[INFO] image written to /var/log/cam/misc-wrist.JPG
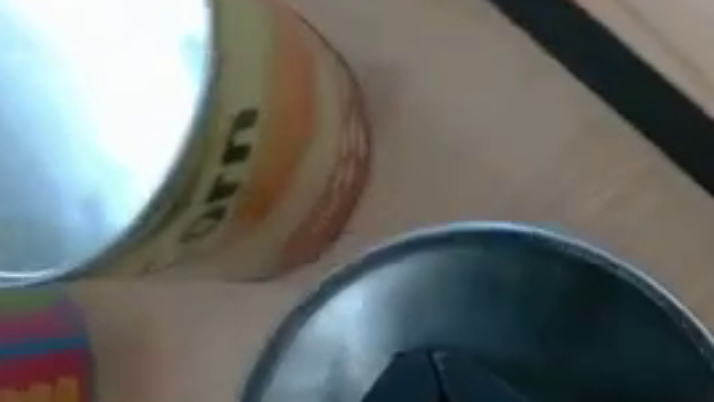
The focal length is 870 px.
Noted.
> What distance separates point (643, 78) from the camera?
about 17.9 centimeters
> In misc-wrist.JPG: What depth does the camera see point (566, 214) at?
about 19.5 centimeters
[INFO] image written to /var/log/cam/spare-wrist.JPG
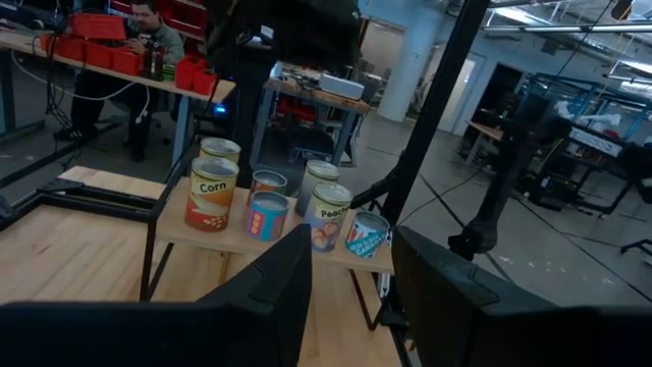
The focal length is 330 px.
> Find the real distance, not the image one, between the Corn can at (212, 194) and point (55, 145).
about 289.0 centimeters
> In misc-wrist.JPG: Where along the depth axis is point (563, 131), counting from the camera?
about 19.6 centimeters
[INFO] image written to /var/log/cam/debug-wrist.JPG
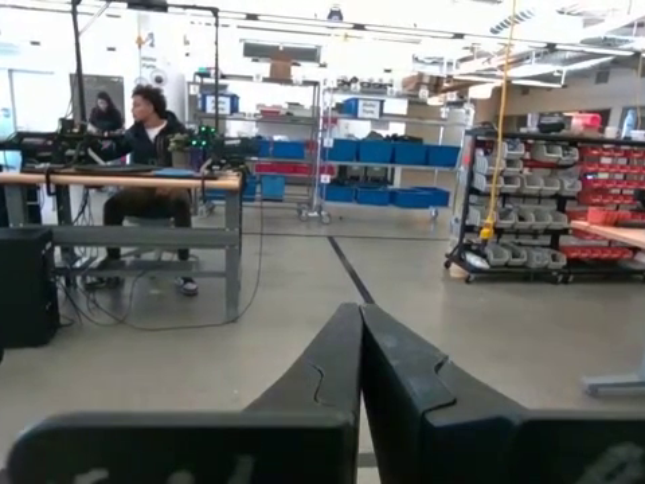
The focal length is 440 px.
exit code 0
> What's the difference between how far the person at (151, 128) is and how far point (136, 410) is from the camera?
about 135.1 centimeters
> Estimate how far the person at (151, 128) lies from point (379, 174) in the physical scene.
about 307.4 centimeters
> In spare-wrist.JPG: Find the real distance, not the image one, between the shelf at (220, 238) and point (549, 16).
about 560.7 centimeters
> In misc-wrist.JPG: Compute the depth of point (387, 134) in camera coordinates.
about 21.0 centimeters
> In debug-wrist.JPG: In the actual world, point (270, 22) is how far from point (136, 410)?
about 488.2 centimeters
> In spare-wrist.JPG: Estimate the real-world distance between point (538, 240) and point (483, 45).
about 284.2 centimeters
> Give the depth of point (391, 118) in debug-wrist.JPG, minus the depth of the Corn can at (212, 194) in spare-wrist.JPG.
513.1 centimeters
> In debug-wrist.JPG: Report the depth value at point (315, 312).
about 283.8 centimeters
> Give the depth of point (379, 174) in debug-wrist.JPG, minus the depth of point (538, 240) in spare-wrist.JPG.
166.7 centimeters
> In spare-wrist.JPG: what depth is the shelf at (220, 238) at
about 50.5 centimeters
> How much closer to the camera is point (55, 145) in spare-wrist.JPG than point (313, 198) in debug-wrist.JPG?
296.3 centimeters
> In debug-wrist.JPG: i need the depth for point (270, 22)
about 531.1 centimeters
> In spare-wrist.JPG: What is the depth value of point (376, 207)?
about 76.6 centimeters
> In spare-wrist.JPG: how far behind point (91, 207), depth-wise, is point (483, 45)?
about 407.0 centimeters
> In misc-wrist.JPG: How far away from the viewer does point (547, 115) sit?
about 19.7 centimeters
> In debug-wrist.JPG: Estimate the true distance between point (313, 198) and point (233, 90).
about 161.4 centimeters
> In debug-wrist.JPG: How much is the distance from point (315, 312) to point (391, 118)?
about 356.2 centimeters
